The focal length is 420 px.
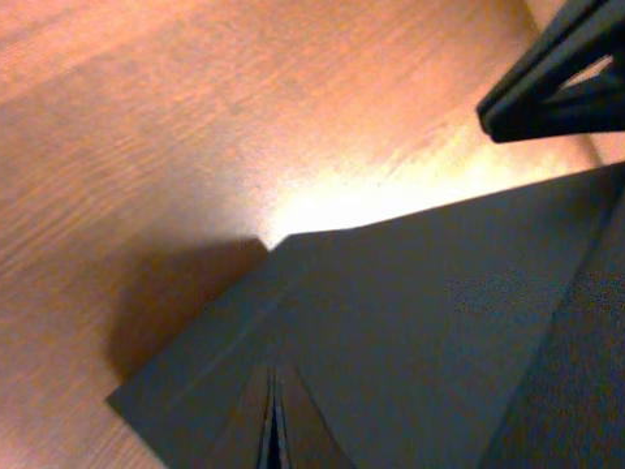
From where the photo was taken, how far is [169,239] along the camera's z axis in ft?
1.140

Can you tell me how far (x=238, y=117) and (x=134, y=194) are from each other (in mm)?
127

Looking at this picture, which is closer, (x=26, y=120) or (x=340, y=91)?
(x=26, y=120)

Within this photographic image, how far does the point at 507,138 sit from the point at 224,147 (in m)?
0.264

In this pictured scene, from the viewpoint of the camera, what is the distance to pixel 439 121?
0.582 m

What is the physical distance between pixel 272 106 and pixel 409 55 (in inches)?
9.49

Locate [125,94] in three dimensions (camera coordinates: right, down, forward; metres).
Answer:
(-0.157, -0.117, 0.341)

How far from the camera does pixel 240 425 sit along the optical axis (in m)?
0.065

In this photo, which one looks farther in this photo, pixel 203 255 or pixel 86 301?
pixel 203 255

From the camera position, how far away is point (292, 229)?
0.421m

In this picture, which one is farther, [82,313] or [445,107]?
[445,107]

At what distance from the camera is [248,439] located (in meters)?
0.062

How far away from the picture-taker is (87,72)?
1.068 feet

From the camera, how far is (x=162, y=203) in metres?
0.347

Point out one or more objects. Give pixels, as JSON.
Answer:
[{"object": "lid", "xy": [408, 340]}]

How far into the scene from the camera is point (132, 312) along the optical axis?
0.321 meters

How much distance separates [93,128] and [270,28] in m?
0.218

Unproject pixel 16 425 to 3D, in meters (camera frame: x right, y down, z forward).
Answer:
(-0.200, 0.129, 0.268)
